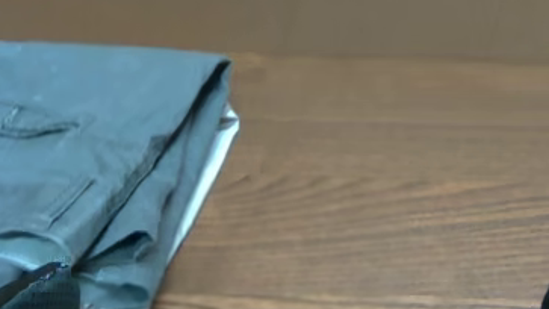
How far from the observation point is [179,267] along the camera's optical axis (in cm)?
32.7

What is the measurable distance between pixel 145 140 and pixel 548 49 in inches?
20.03

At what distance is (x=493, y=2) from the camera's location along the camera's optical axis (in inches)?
21.55

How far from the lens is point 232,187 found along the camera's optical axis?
0.392m

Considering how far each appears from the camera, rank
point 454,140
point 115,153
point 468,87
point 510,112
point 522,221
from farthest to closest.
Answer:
point 468,87, point 510,112, point 454,140, point 522,221, point 115,153

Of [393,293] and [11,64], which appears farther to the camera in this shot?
[11,64]

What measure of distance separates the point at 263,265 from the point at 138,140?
0.114 meters

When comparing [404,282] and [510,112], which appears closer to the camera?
[404,282]

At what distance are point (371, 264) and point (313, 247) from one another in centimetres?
4.0

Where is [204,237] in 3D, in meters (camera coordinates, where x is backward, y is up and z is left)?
(-0.348, -0.056, 0.047)

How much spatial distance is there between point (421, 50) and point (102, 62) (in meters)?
0.376

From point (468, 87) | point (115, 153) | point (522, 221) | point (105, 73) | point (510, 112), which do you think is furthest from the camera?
point (468, 87)

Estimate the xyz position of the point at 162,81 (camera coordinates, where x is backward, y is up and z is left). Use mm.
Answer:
(-382, 57, 85)

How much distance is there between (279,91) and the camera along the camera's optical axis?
52.6cm

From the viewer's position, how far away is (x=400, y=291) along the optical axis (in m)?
0.305

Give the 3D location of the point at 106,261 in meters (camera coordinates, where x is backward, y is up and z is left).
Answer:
(-0.264, -0.054, 0.085)

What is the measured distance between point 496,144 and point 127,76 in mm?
325

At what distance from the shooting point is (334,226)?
353mm

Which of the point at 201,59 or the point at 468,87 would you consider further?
the point at 468,87

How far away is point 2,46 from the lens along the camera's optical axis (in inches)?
16.44

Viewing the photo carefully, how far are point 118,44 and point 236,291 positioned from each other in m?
0.414

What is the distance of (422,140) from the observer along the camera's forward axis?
1.454 ft

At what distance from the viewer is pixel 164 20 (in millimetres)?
594
